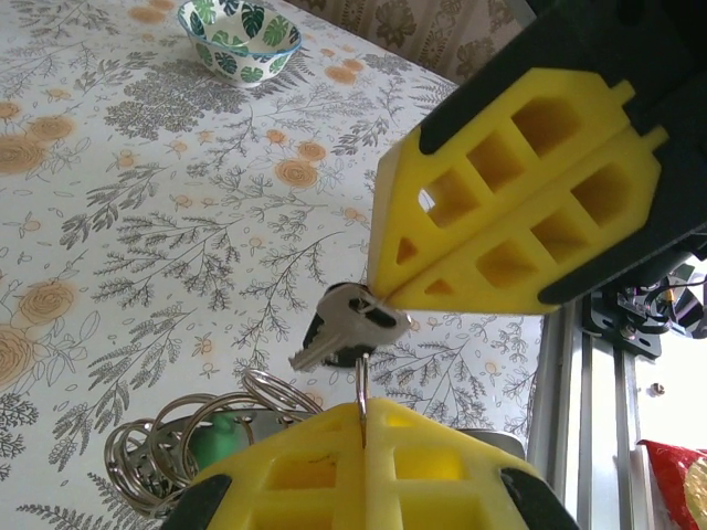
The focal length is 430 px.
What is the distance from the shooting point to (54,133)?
0.347 meters

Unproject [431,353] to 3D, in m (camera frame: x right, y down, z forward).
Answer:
(0.054, 0.064, 0.313)

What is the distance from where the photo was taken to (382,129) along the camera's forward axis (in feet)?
1.605

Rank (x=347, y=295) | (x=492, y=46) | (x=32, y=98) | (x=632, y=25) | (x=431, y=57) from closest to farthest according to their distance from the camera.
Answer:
(x=632, y=25), (x=347, y=295), (x=32, y=98), (x=492, y=46), (x=431, y=57)

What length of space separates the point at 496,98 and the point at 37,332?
10.88 inches

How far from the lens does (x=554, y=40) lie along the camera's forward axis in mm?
77

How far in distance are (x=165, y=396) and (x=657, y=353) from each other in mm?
393

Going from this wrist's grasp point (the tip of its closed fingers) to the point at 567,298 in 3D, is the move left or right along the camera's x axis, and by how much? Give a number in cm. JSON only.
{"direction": "right", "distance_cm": 4.4}

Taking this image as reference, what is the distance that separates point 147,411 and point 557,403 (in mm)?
278

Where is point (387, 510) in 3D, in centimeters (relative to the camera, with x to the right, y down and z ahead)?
(0.4, 3.2, 5.6)

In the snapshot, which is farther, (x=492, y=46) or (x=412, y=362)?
(x=492, y=46)

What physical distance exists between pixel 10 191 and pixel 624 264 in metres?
0.370

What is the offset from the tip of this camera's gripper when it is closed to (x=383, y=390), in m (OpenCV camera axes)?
(0.016, 0.048, 0.191)

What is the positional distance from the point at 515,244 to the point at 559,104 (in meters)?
0.029

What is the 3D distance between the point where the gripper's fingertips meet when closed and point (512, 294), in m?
0.043

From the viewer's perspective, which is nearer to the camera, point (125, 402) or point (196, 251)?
point (125, 402)

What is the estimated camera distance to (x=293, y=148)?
422 mm

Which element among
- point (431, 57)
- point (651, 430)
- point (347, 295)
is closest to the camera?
point (347, 295)

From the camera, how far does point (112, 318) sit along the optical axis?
263 millimetres

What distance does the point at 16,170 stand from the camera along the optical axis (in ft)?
1.025

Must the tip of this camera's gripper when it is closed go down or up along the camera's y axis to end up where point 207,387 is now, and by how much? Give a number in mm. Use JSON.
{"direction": "down", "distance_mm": 37}

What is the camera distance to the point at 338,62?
1.854ft

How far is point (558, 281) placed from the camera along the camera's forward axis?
0.092 meters

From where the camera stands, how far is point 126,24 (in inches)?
18.89

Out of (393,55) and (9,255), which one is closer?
(9,255)

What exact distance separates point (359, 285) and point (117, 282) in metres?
0.233

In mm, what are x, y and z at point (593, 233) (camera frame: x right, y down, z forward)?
(48, -7, 88)
